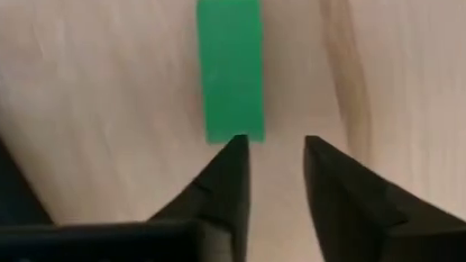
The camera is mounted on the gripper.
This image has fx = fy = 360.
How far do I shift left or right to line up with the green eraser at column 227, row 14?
1.5 cm left
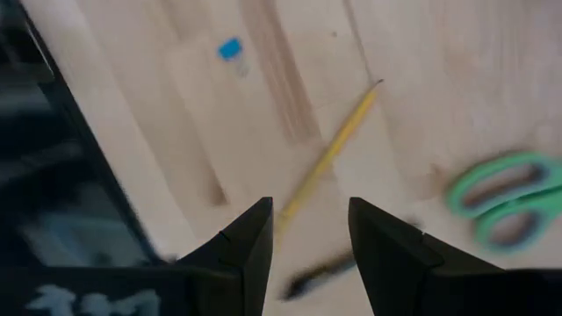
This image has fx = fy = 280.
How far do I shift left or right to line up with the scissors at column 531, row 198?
16.9 cm right
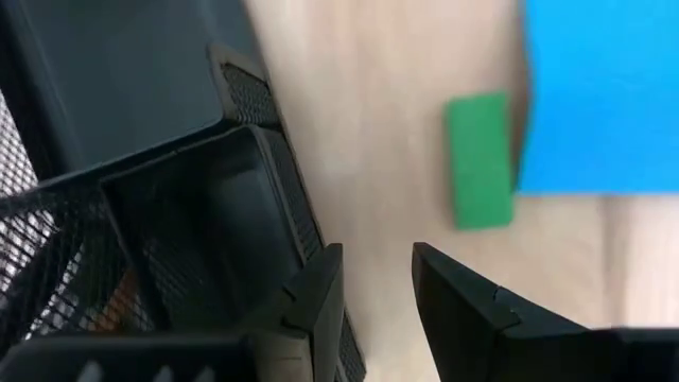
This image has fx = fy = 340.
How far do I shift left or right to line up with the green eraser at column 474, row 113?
3.6 cm right
